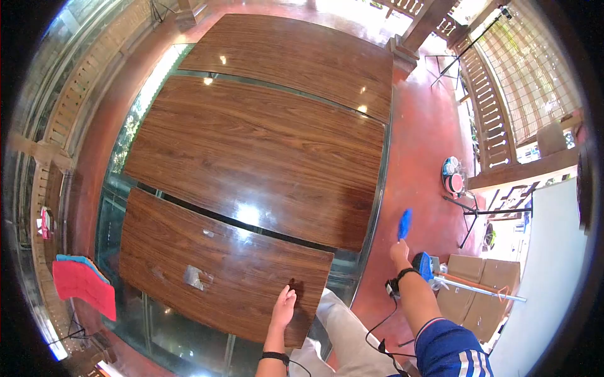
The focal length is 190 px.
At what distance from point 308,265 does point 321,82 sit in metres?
0.802

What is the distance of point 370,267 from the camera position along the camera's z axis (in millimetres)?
1123

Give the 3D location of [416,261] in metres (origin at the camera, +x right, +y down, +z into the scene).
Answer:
(0.814, 0.512, 1.064)

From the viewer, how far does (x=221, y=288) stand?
63.7cm

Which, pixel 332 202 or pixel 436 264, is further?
pixel 436 264

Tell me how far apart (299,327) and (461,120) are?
6.940 feet

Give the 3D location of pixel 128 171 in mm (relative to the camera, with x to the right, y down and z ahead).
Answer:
(-839, -76, 683)

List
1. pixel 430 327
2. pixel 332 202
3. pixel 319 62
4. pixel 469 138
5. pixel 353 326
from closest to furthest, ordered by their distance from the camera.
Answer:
pixel 430 327, pixel 353 326, pixel 332 202, pixel 319 62, pixel 469 138

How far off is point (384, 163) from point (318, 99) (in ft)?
2.127

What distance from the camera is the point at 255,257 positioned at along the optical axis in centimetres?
68.5

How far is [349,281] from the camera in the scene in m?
1.081

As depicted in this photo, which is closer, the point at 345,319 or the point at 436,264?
the point at 345,319

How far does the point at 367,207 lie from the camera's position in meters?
0.759

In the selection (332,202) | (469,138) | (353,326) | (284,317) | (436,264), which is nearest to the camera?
(284,317)

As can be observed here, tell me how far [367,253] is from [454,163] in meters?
0.998

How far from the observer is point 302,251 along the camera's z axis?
69.1 centimetres

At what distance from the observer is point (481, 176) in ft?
3.403

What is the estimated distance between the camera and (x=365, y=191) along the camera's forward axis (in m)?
0.761

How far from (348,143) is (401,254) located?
1.599ft

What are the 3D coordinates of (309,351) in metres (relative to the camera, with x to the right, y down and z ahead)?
(0.060, 0.831, 0.707)

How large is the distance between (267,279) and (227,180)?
408 mm

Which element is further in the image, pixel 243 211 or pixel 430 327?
pixel 243 211

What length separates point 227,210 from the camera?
70.4cm
